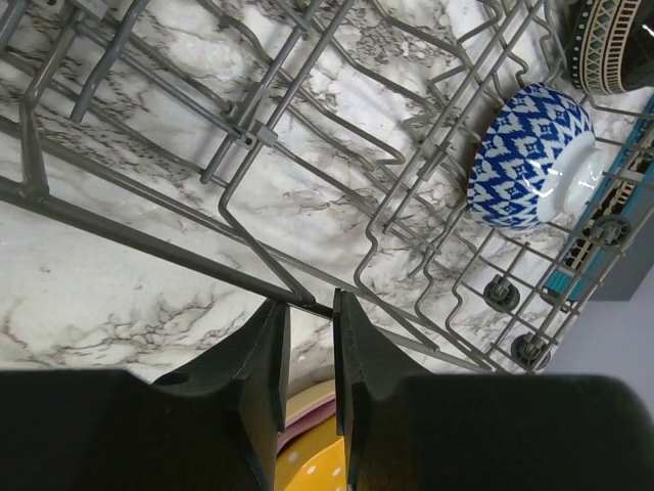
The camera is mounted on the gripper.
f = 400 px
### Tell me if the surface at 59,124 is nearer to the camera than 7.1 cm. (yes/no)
No.

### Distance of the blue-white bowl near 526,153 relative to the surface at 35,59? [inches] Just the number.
10

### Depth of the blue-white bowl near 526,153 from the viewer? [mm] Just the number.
264

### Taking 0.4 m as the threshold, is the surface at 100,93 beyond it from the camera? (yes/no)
No.

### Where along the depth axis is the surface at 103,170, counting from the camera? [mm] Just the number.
170

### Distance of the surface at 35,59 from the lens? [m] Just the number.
0.14

